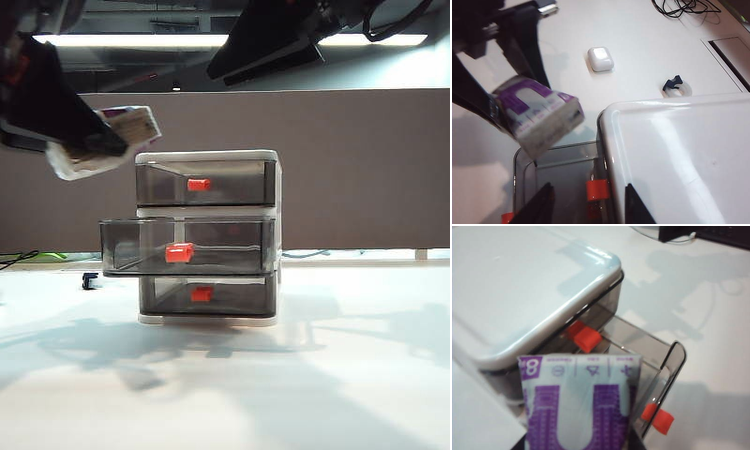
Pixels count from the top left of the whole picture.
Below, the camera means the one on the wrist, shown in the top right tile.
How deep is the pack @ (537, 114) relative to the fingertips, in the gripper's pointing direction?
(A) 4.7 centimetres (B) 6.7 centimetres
B
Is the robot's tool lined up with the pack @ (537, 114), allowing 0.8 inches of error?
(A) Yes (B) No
B
